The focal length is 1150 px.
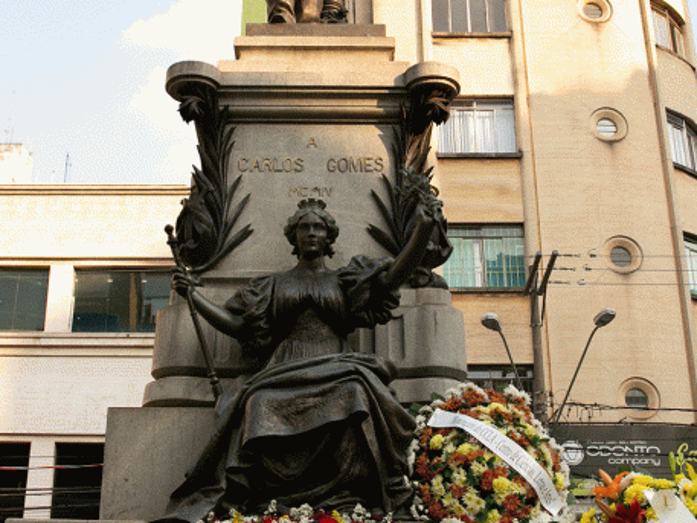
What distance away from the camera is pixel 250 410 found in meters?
6.94

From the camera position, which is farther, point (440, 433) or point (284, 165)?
point (284, 165)

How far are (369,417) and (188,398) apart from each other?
169 cm

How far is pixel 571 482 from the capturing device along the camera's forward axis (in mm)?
7068

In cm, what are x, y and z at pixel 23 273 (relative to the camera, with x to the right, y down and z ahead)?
(-826, 30, 2912)

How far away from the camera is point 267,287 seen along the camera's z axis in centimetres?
796

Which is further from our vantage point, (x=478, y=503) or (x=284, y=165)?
(x=284, y=165)

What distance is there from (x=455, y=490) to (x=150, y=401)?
2442 millimetres

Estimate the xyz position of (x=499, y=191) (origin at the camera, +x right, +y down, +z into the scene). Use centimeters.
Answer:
(393, -184, 2999)

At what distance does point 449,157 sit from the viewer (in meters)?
30.3

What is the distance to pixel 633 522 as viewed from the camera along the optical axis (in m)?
4.44

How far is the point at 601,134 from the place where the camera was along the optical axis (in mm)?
30594

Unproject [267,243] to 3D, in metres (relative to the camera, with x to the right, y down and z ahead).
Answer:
(-0.63, -0.15, 8.89)

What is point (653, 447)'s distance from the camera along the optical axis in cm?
2601

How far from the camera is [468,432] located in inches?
281

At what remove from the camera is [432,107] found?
9197 mm

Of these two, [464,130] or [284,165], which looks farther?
[464,130]

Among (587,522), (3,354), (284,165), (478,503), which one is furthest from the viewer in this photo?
(3,354)

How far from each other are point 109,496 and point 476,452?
2.43 metres

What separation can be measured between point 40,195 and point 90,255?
2.19 m

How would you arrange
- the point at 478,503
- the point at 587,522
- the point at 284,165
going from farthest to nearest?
the point at 284,165 → the point at 478,503 → the point at 587,522

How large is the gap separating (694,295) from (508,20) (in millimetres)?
9100

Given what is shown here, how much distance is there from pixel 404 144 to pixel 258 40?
70.6 inches
